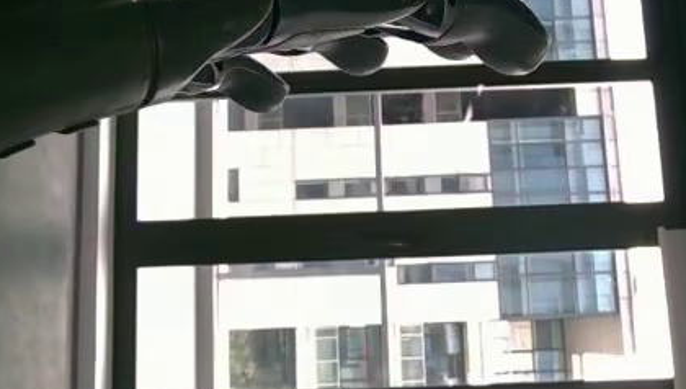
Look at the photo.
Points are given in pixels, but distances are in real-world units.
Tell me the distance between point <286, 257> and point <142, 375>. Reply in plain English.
Estimated: 0.53 m.
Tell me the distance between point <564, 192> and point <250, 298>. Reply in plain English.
Estimated: 0.96 m.
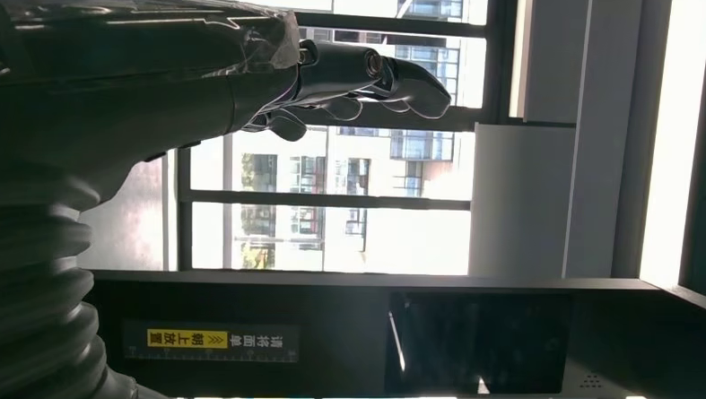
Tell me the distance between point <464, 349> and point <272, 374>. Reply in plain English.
Estimated: 0.21 m.
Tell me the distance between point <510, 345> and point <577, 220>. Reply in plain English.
Estimated: 1.76 m.
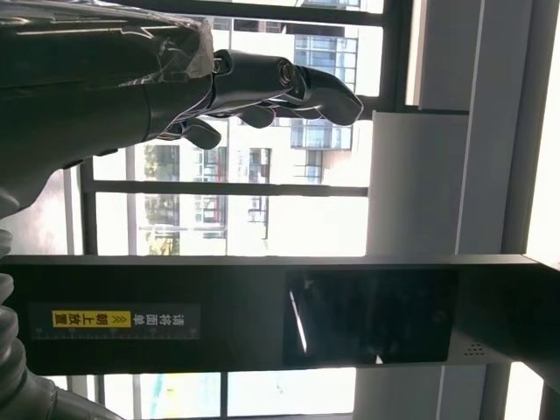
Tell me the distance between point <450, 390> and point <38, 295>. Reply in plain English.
Estimated: 2.36 m.
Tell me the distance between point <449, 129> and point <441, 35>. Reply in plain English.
Estimated: 0.47 m.
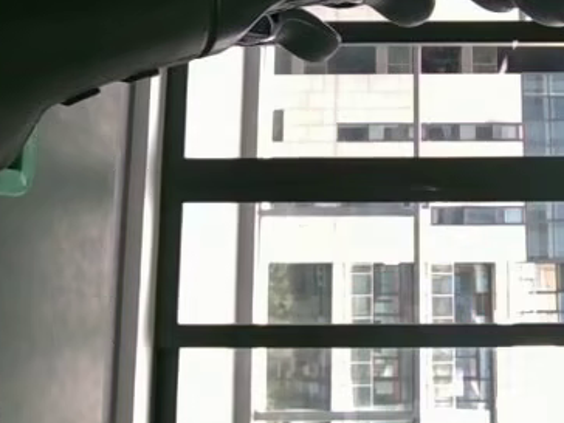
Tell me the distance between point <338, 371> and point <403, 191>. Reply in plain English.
Estimated: 0.57 m.
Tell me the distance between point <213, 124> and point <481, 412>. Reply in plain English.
Estimated: 1.20 m.
